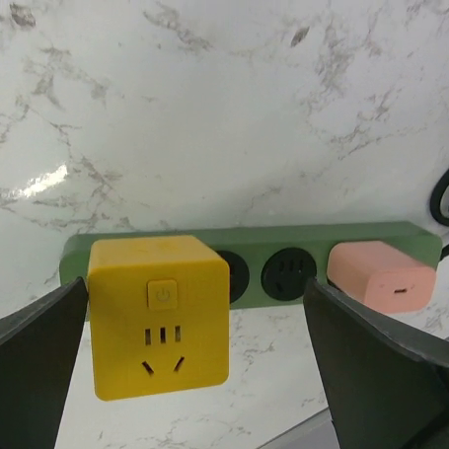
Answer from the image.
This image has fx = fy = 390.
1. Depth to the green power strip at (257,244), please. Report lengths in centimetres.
23.2 centimetres or so.
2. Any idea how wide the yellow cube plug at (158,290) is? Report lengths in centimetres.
5.8 centimetres, roughly.
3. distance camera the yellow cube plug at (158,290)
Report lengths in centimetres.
Around 15.8 centimetres.
